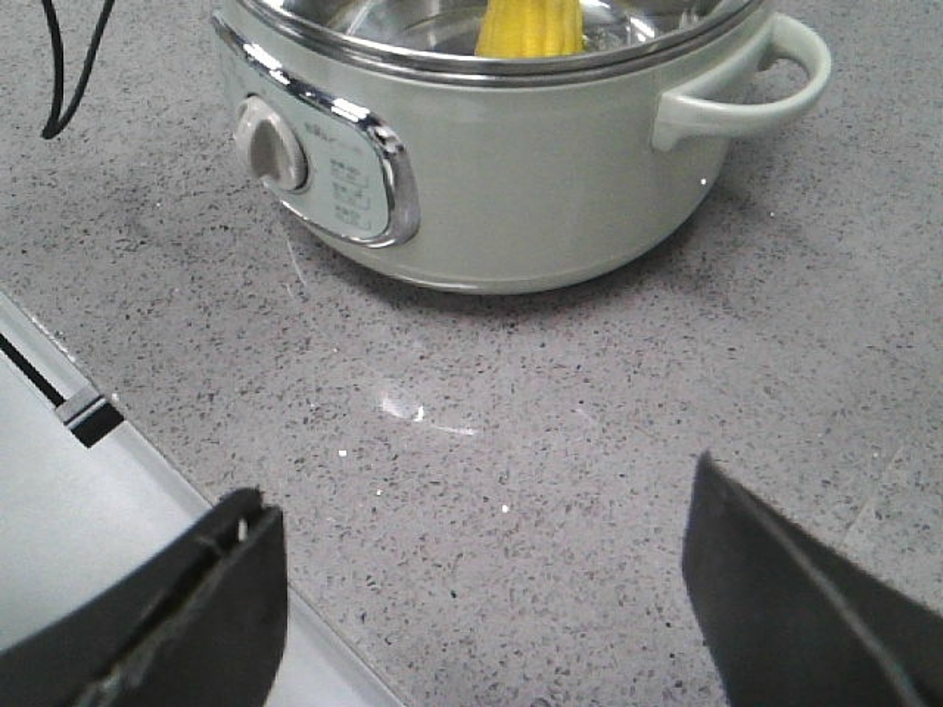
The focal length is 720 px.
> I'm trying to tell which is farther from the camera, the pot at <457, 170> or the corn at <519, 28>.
The corn
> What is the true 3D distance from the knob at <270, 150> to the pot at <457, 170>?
Roughly 7.9 centimeters
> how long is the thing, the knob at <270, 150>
Roughly 3.9 centimeters
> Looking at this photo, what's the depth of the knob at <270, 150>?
Roughly 29.0 centimeters
